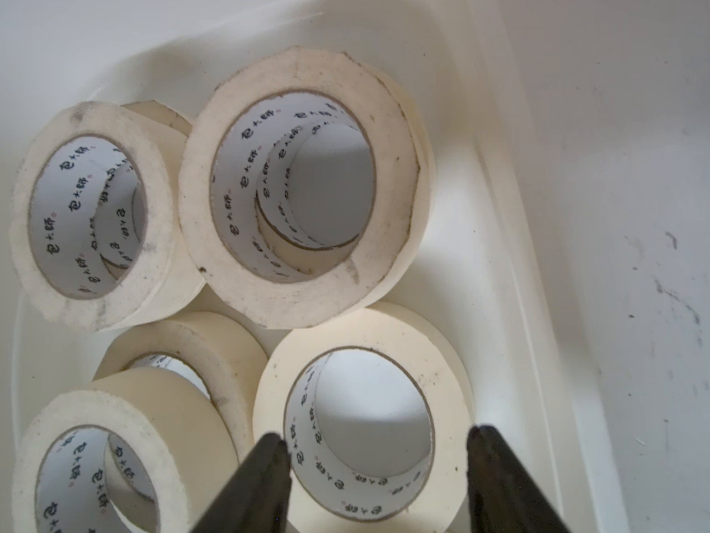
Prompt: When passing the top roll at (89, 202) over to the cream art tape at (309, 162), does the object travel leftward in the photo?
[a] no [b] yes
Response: [a] no

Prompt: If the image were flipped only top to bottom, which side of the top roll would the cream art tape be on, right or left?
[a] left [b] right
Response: [b] right

